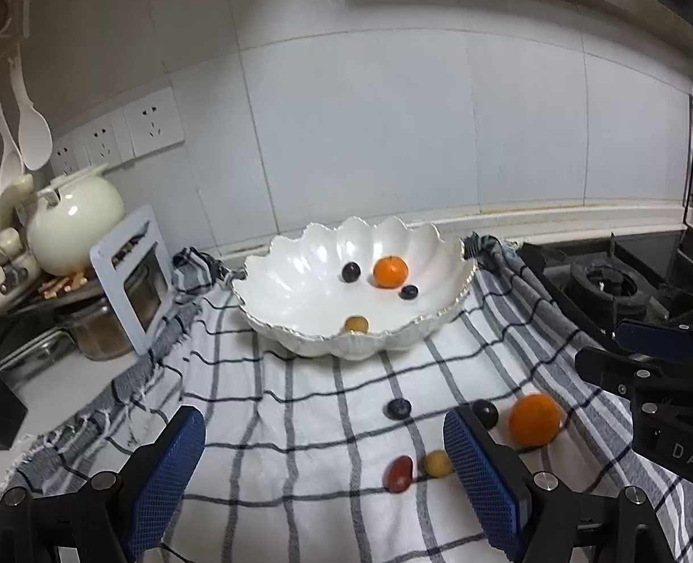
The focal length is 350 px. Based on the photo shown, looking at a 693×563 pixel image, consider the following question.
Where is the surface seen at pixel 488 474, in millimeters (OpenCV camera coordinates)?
(38, 49, 76)

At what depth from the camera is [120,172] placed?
17.99 inches

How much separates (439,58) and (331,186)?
0.267 metres

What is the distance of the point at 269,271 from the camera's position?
463mm

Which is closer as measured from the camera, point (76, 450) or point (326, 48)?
point (76, 450)

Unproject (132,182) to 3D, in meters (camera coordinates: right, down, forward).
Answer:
(-0.336, -0.167, 0.469)

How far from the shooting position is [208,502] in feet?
0.745

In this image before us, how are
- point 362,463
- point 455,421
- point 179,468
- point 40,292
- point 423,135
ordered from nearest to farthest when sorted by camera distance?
point 179,468 → point 455,421 → point 362,463 → point 40,292 → point 423,135

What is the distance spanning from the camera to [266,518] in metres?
0.216

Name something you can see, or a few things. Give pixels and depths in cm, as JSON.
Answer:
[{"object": "checked cloth", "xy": [305, 441], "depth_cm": 27.9}, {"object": "white scalloped bowl", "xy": [357, 276], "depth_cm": 48.6}]

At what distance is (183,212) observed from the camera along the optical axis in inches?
20.04

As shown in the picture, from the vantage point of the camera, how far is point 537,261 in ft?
1.341

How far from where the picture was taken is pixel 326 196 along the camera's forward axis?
0.532m

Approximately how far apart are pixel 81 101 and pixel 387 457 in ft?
2.094

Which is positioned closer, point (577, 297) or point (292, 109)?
point (577, 297)

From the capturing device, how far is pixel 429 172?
53.0cm

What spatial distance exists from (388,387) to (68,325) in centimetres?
42.1

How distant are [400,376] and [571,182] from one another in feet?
1.732
